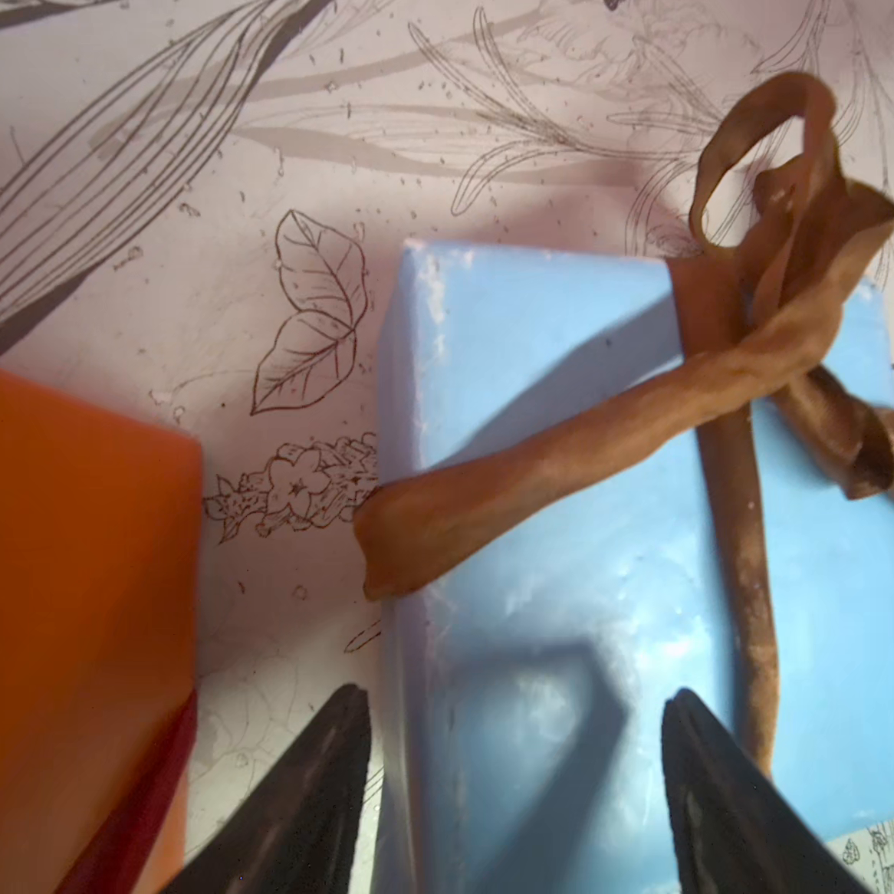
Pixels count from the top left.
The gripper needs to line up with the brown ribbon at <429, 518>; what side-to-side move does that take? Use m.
0.017 metres left.

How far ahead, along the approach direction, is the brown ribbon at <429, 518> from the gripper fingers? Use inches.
0.6 inches.

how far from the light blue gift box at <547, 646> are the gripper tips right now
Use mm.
13 millimetres.

